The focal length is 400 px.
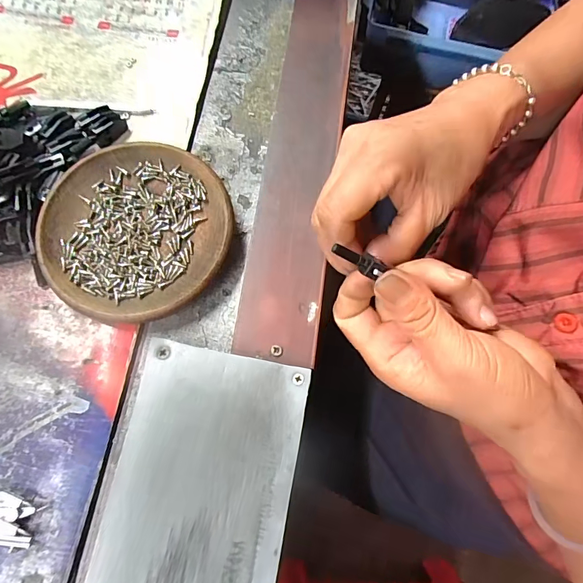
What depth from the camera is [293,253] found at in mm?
254

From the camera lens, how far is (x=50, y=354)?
0.763 ft

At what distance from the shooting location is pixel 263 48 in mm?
300

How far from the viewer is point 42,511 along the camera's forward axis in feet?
0.69

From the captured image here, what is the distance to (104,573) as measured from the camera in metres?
0.20

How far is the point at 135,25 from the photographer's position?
30.1 cm

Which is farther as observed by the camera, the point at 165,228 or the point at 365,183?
the point at 165,228

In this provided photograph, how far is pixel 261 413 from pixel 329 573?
774mm

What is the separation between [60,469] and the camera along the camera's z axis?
0.22 m

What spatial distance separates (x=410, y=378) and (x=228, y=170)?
179mm

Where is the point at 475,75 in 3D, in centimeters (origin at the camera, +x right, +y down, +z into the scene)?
(11.8, -13.9, 25.5)

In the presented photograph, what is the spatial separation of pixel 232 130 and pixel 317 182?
73 mm

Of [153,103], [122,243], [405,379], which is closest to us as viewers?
[405,379]

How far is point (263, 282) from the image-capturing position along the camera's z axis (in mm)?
249

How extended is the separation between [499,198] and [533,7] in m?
0.41

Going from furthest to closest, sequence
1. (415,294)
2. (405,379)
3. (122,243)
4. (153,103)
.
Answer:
(153,103), (122,243), (405,379), (415,294)

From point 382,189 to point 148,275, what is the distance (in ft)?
0.48

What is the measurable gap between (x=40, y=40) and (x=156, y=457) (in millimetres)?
309

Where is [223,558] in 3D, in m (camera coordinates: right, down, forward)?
(-0.035, 0.136, 0.203)

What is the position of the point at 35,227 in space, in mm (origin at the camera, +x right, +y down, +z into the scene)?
(-155, -39, 241)

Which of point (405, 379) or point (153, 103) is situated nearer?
point (405, 379)

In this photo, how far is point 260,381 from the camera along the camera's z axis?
22.8 centimetres

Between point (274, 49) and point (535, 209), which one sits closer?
point (535, 209)
